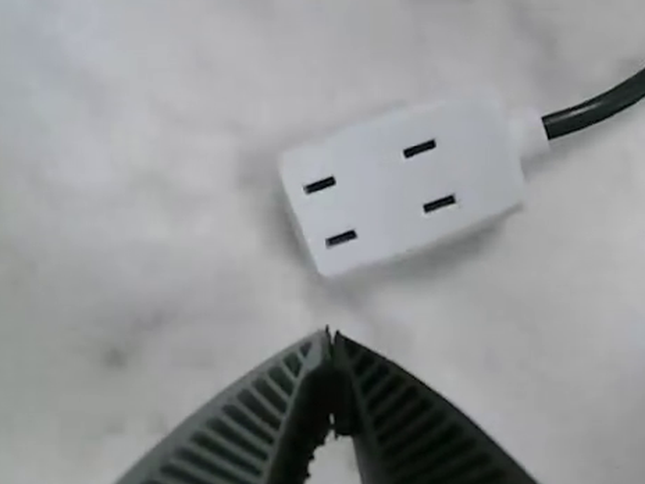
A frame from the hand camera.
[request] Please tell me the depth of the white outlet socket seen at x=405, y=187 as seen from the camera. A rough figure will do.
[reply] 146 mm.
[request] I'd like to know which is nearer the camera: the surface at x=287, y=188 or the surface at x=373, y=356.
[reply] The surface at x=373, y=356.
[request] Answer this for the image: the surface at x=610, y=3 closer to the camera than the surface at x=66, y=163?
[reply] Yes.
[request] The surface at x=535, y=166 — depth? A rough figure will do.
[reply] 144 mm.
